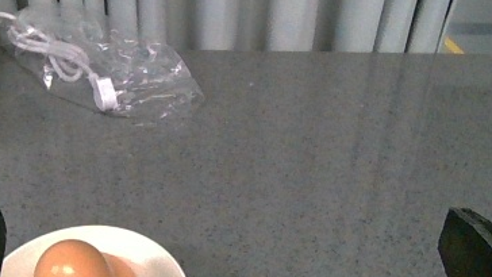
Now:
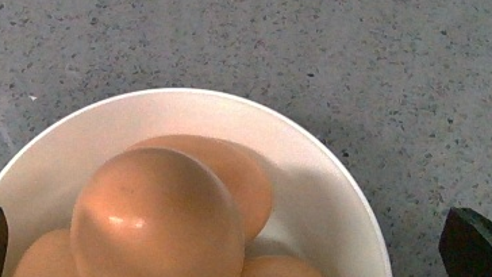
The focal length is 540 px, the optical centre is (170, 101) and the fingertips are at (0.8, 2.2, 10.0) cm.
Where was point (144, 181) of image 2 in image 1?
[67, 252]
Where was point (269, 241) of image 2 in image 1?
out of view
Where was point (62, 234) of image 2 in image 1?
out of view
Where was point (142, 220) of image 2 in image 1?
[68, 268]
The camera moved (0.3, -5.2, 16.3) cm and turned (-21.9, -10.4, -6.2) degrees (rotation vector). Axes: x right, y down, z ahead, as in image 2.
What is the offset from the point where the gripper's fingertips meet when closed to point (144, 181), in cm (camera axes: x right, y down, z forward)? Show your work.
Match in image 1: (67, 252)
Lens distortion: small
With the camera's turn undone = (67, 252) rotated by (21.9, 10.4, 6.2) degrees = (165, 34)
Parallax in y = 34 − 181 = -147 px
Pixels from centre = 34 − 101 = -67 px
Depth = (focal length × move down − pixels from centre × move ahead) ÷ parallax = (540 × (-5.2) − (-67) × 16.3) ÷ (-147) = (-2808 − (-1092.1)) ÷ (-147) = -1715.9 ÷ (-147) = 11.7 cm
Right of the camera = (x − centre x) × depth ÷ focal length = (144 − 170) × 11.7 ÷ 540 = -0.6 cm
Down from the camera = (y − centre y) × depth ÷ focal length = (181 − 101) × 11.7 ÷ 540 = 1.7 cm
From the fingertips = (right, down, depth) − fingertips = (-0.6, 1.7, 11.7) − (0.8, 2.2, 10.0) = (-1.4, -0.5, 1.7) cm
If I closed now, would that point be between the fingertips? no
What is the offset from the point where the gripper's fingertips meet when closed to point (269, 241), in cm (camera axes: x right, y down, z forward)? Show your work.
Match in image 1: out of view, so can't triangulate
Depth ≈ 17.9 cm
Right of the camera = (x − centre x) × depth ÷ focal length = (269 − 170) × 17.9 ÷ 540 = 3.3 cm
Down from the camera = (y − centre y) × depth ÷ focal length = (241 − 101) × 17.9 ÷ 540 = 4.6 cm
From the fingertips = (right, down, depth) − fingertips = (3.3, 4.6, 17.9) − (0.8, 2.2, 10.0) = (2.5, 2.4, 7.9) cm
If I closed now, would that point be between the fingertips? no
